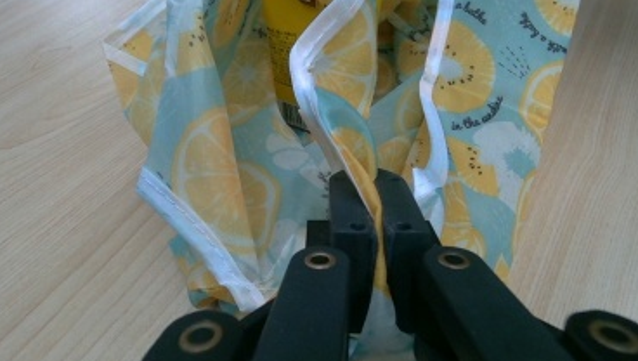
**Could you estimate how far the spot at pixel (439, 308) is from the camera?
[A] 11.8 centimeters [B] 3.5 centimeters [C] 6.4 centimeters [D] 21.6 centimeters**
[C] 6.4 centimeters

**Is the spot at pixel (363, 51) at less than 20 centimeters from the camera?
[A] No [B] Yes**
[B] Yes

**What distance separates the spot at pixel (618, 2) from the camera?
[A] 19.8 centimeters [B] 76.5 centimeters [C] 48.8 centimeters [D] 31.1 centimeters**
[D] 31.1 centimeters

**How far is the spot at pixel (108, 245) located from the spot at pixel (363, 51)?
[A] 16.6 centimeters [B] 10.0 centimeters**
[A] 16.6 centimeters

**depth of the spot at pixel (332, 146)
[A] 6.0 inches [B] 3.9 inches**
[B] 3.9 inches

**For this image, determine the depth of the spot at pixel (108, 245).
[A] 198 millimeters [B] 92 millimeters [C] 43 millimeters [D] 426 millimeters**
[A] 198 millimeters

